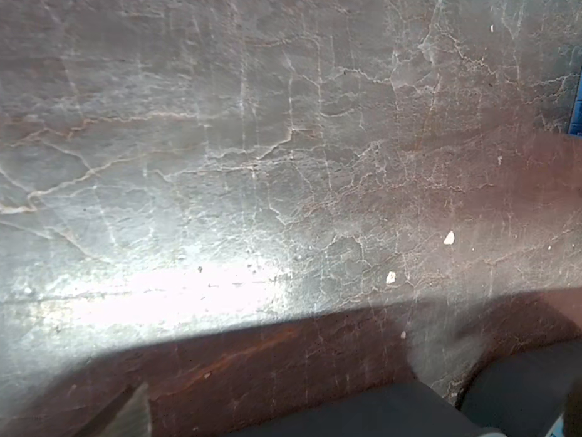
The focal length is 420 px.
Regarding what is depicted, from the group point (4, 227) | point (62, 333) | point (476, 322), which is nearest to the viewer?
point (4, 227)

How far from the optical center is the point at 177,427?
0.212 metres

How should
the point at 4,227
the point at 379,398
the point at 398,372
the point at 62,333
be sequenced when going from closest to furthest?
the point at 4,227 < the point at 62,333 < the point at 379,398 < the point at 398,372

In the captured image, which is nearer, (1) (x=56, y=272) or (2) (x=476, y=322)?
(1) (x=56, y=272)

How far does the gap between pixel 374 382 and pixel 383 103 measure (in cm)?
16.1

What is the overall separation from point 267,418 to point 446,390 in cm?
14.6

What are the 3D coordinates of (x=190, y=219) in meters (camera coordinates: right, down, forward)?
(-0.039, -0.001, 0.181)

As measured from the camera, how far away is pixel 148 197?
17.1 cm

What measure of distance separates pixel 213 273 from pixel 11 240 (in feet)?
0.231

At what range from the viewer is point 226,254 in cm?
19.4

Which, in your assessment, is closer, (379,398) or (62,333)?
(62,333)

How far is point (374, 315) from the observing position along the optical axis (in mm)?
249

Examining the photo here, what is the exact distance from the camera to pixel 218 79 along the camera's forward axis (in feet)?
0.544

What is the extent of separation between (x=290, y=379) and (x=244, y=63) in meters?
0.152

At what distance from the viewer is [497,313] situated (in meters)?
0.312

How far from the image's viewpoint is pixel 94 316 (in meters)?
0.178

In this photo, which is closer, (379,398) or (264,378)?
(264,378)

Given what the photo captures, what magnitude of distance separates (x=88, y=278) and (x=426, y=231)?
172 mm

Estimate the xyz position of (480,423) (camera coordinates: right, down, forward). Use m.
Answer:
(0.135, 0.134, 0.298)

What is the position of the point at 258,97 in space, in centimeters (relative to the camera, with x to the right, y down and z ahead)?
(-1.2, -4.7, 17.5)

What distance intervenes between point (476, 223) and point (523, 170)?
0.053 m

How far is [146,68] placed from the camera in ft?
0.507

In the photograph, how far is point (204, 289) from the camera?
0.194 metres
